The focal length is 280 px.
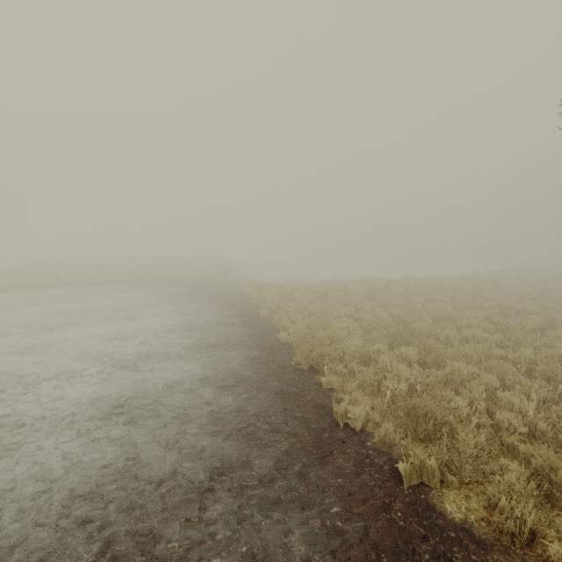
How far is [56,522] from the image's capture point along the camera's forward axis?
3104 mm

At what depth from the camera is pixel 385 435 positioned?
445 cm

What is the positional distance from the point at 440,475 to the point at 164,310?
11.4m

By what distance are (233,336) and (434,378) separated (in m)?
5.80

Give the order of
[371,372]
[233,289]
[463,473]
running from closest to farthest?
[463,473] → [371,372] → [233,289]

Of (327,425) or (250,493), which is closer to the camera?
(250,493)

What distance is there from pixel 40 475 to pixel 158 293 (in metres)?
13.2

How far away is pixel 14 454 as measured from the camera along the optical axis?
4105mm

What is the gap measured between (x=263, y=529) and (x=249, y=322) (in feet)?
25.2

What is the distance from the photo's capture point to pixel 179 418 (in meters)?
4.91

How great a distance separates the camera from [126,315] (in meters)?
11.6

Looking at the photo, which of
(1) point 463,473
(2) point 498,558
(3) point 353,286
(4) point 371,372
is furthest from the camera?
(3) point 353,286

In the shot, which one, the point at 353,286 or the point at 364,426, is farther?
the point at 353,286

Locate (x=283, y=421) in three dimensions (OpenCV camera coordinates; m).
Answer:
(0.04, 2.40, 4.82)

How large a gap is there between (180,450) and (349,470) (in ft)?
8.04

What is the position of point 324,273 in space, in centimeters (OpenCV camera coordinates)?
(439, -75, 2839)

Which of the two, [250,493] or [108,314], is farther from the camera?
[108,314]

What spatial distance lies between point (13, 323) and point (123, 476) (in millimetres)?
10525

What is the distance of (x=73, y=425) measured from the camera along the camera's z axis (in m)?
4.75

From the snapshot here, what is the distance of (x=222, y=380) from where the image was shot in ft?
20.4
